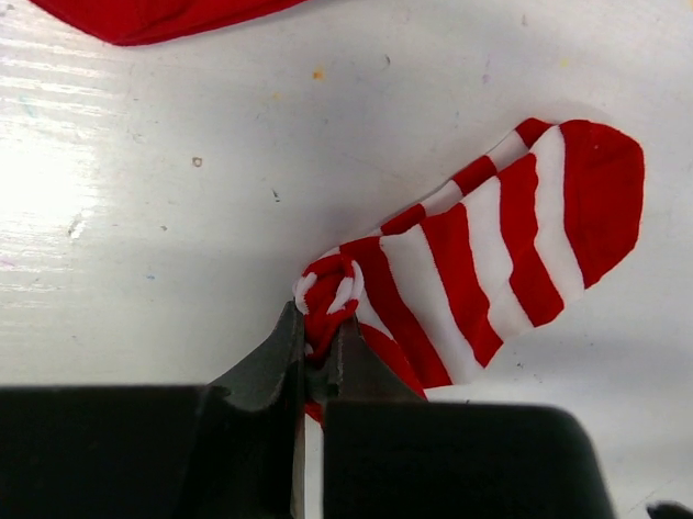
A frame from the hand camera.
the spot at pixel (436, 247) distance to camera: 15.5cm
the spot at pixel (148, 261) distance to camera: 13.3cm
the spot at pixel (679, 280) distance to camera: 23.0cm
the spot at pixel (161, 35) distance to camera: 10.3cm
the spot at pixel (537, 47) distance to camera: 14.5cm
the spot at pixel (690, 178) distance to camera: 19.8cm
